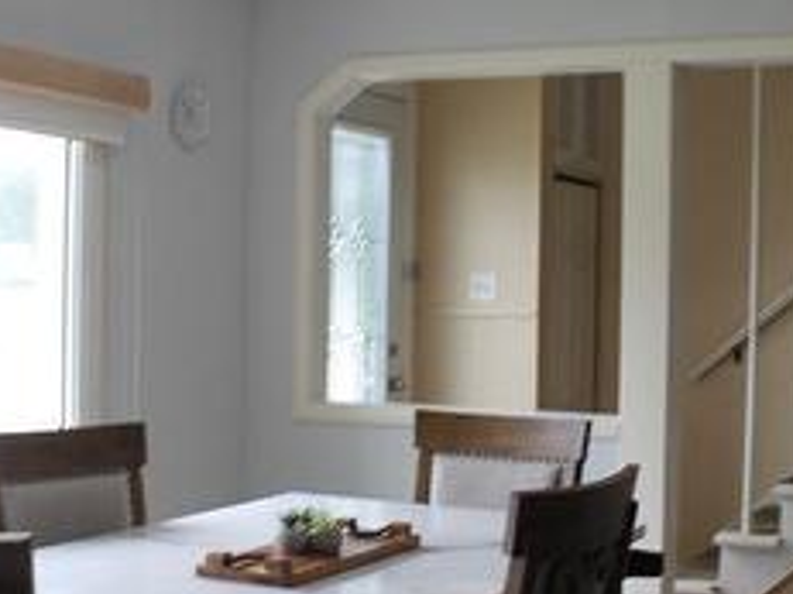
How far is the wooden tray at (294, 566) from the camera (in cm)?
247.5
